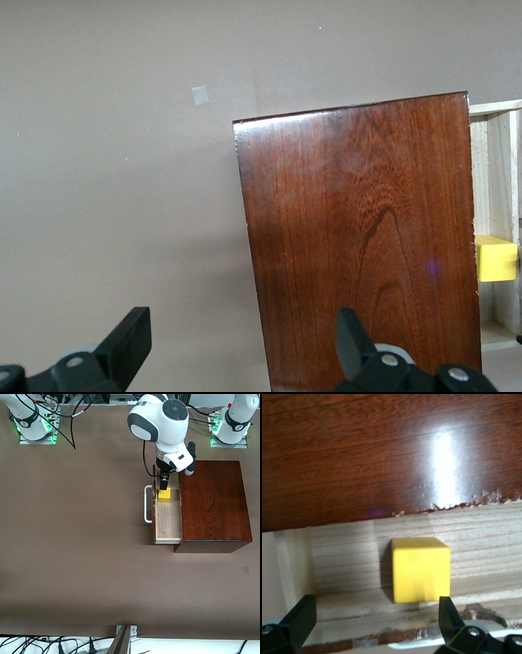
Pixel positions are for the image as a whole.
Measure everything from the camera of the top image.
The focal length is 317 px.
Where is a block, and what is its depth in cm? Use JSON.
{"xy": [495, 259], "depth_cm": 40.1}
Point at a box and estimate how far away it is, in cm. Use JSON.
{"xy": [358, 237], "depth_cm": 35.0}
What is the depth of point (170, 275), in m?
0.566
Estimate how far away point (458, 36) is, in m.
0.529
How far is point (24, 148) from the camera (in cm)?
53.2
